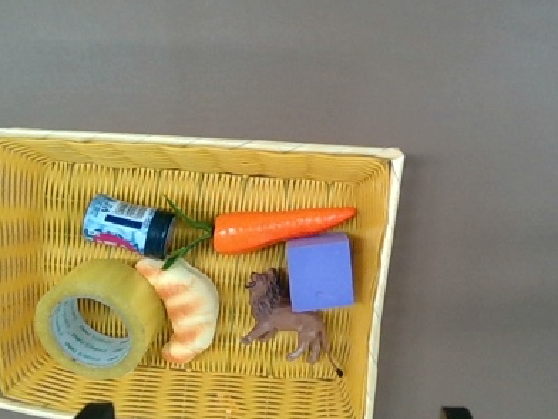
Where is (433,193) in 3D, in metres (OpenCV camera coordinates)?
(0.158, -0.017, 0.552)

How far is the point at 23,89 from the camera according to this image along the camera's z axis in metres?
0.571

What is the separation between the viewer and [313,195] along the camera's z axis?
0.559 meters

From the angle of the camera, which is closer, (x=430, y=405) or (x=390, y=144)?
(x=390, y=144)

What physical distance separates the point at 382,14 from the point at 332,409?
0.395m

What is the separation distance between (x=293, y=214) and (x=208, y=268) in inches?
4.37

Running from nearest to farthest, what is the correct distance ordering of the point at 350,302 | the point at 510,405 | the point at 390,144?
the point at 350,302, the point at 390,144, the point at 510,405

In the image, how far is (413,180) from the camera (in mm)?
552

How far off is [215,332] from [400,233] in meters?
0.222

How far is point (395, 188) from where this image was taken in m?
0.493

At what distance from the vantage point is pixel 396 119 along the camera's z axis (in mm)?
543

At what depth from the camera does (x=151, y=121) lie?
1.854 ft

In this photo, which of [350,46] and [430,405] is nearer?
[350,46]

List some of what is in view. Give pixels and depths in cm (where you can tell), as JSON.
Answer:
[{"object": "tape", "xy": [98, 315]}, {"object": "tray", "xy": [185, 144], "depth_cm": 49.8}]

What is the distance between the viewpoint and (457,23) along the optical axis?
523 millimetres

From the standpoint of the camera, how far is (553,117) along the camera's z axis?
0.530m

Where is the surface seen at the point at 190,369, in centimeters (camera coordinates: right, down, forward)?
(-9.6, 17.4, 60.2)

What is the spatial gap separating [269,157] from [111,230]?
0.546 feet
